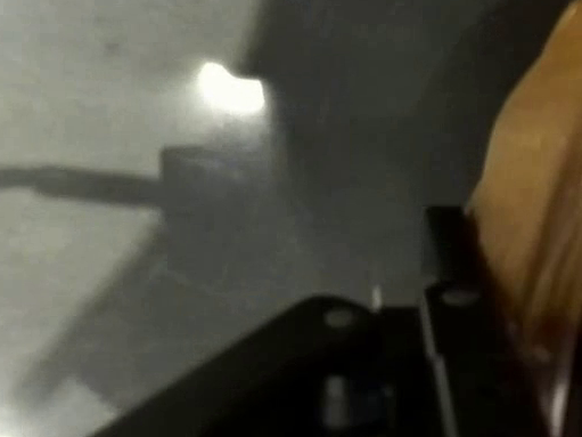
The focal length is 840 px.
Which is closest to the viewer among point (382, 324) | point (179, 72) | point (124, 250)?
point (382, 324)

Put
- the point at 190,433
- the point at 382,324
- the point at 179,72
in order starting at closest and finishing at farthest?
the point at 190,433, the point at 382,324, the point at 179,72

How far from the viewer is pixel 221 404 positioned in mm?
102

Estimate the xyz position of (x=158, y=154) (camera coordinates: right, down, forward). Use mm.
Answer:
(-31, -15, 200)

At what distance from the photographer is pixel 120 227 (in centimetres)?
20.7

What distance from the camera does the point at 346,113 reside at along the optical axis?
0.205 metres

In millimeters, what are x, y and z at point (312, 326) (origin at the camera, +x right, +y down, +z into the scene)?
(3, 15, 118)

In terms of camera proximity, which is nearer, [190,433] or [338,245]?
[190,433]

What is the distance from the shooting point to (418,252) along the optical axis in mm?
231

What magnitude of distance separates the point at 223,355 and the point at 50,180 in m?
0.100

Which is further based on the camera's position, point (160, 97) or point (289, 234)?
point (289, 234)

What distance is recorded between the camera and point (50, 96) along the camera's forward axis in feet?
0.614

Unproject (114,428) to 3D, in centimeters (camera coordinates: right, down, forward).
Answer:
(-2.0, 2.4, 9.9)

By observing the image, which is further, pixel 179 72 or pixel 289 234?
pixel 289 234

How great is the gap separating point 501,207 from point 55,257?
0.116 m

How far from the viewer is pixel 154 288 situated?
218mm

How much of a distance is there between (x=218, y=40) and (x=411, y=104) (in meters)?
0.052

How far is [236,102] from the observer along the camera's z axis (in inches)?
7.76

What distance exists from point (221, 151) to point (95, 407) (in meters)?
0.082

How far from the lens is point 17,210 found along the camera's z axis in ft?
0.653

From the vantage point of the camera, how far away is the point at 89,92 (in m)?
0.189

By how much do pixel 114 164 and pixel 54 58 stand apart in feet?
0.094

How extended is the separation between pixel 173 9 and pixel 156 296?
75 millimetres
